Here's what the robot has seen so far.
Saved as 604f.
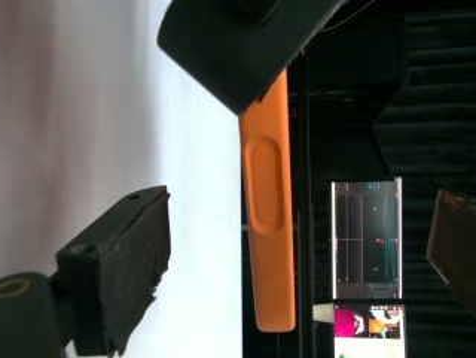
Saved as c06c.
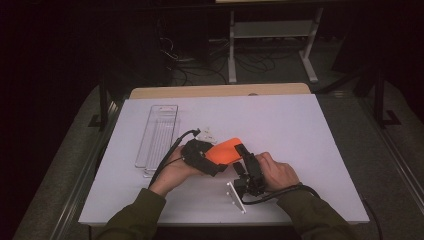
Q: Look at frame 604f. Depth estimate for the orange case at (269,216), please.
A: roughly 0.083 m
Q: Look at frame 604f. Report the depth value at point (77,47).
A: roughly 0.146 m
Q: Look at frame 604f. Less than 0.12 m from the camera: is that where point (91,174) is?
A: no
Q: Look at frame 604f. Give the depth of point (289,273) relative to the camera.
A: roughly 0.089 m
